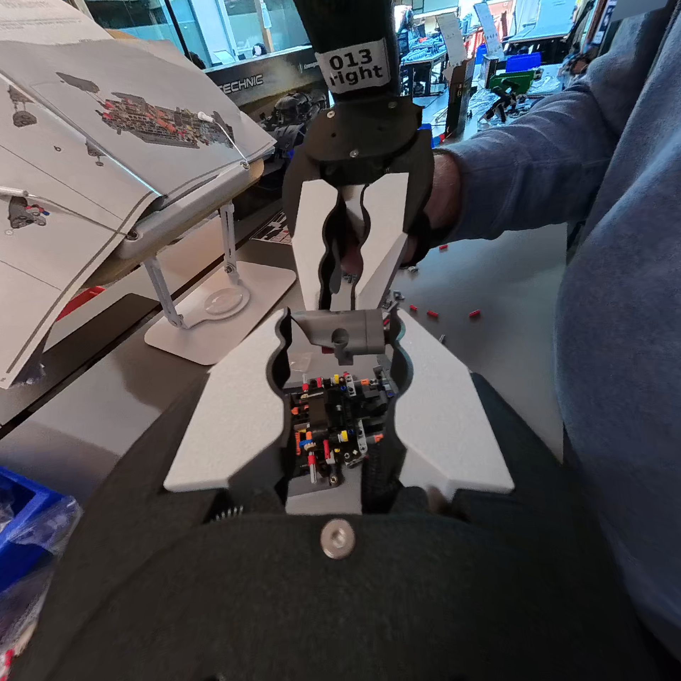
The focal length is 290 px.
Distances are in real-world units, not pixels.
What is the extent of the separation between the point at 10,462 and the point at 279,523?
1.547ft

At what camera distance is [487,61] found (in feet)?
7.941

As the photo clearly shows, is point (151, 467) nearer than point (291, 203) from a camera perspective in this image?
Yes

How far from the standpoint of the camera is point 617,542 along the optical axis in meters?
0.227

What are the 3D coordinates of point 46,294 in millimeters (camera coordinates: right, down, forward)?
(-246, -38, 239)

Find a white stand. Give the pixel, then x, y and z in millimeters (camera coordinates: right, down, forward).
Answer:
(221,317), at (-185, -36, 442)

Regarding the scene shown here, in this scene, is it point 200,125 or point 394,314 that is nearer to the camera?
point 394,314

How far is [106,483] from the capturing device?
6.2 cm

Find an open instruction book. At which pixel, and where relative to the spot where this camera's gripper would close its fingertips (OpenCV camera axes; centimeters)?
(110, 147), offset (-23.5, -18.2, 14.1)

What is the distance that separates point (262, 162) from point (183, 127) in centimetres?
10.7

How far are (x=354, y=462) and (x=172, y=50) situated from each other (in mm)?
595

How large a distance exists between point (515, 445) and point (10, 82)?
0.450 m

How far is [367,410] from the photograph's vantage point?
0.276 meters

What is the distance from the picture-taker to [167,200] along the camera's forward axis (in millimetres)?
311

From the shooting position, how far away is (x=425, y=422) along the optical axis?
0.246ft

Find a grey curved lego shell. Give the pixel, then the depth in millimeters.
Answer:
(353,331), 133 millimeters

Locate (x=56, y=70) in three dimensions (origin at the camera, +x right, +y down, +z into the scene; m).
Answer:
(-0.289, -0.276, 0.292)

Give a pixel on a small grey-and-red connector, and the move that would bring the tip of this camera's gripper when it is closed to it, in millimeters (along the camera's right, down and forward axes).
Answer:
(343, 353), offset (1, 22, -18)

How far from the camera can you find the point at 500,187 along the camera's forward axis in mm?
246

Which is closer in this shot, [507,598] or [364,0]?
[507,598]

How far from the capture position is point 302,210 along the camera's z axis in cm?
17.5
